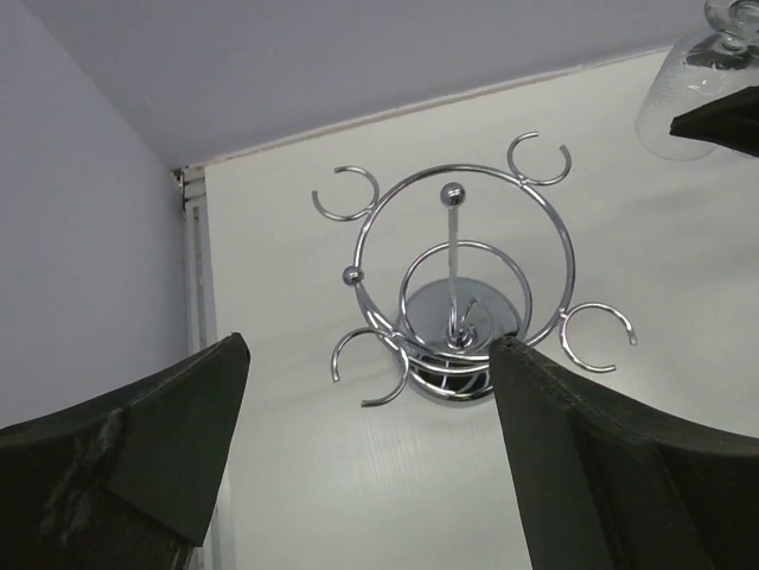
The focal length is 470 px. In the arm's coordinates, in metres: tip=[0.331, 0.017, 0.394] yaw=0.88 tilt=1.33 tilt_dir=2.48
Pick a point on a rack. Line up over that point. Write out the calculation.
Rack: pixel (446, 325)
Where the gripper would land: (418, 466)
Error right in the image ≈ 0.038 m
Error up in the image ≈ 0.152 m
Image right, in the arm's axes = (cos(yaw), sin(yaw)) = (cos(0.88), sin(0.88)) = (0.637, 0.771)
Image up, in the arm's axes = (-sin(yaw), cos(yaw)) = (-0.771, 0.637)
Move = error right · image right + error up · image up = 0.038 · (0.637, 0.771) + 0.152 · (-0.771, 0.637) = (-0.093, 0.126) m
Target = tip + move = (0.331, 0.017) + (-0.093, 0.126) = (0.238, 0.143) m
Distance to move = √((-0.093)² + 0.126²) = 0.157 m
Lined up to begin with (within 0.02 m)? 0.157 ≥ 0.02, so no
